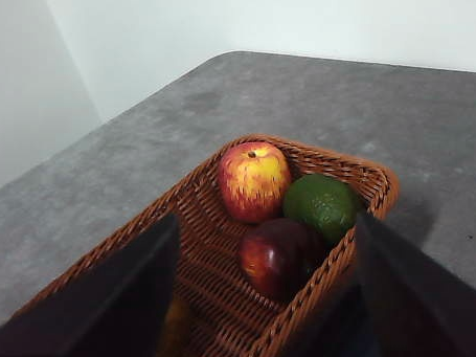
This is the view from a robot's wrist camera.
Where's the green fruit located at <321, 204> relative to the claw, left or right? Tell me briefly. -> Right, as far as I can tell.
so is the basket located at <361, 180> left of the tool tip or what
(Y/N) -> N
Give me the side offset to the dark red fruit located at <277, 255>, measured from the fingertips. No need to be exact. Tell me briefly. -> About 1 centimetre right.
If I wanted my jaws lined up with the apple located at <254, 180>, how far would I slide sideways? No need to be exact. Reply in plain English. -> 1 centimetre left to line up with the apple located at <254, 180>.
Could you estimate how far the apple located at <254, 180> is from the camera? No need to be exact. Answer in a sentence. -> It's roughly 42 centimetres from the lens.
